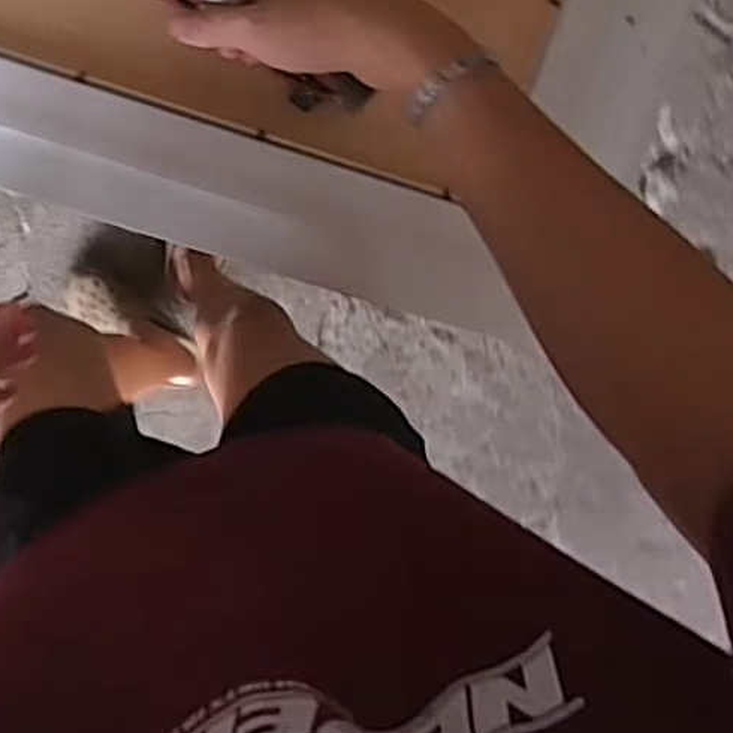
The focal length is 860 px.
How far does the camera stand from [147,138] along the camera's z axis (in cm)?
53.7

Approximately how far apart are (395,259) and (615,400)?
225mm

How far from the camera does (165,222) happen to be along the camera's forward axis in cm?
55.8

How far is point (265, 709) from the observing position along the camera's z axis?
1.058ft

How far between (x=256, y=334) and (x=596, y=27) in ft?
1.312

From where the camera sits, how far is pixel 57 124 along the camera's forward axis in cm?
52.0

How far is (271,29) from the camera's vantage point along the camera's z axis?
15.57 inches

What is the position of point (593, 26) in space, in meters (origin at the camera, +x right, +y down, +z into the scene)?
(0.148, -0.230, 0.587)

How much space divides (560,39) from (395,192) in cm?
14.9

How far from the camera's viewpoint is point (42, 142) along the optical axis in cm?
51.9

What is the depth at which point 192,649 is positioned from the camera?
0.465 meters

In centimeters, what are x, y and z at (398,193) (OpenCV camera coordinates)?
(1.9, -11.7, 57.8)

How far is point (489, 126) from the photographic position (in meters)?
0.393

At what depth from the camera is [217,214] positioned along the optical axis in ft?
1.861

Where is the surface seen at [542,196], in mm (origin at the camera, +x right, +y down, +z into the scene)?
(74, -77, 392)
